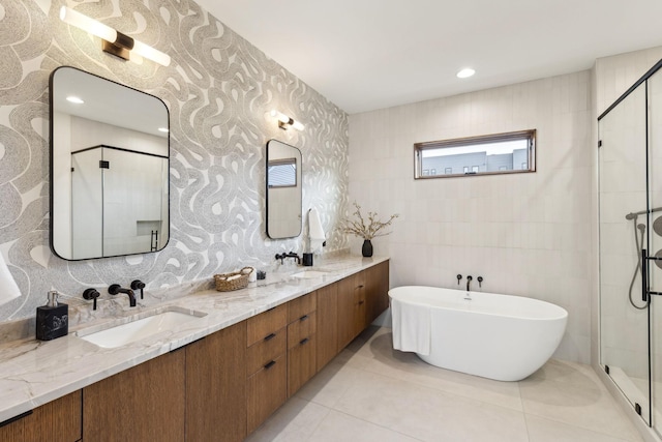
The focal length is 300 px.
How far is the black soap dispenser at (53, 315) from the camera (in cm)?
119.4
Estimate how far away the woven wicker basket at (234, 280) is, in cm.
197.8
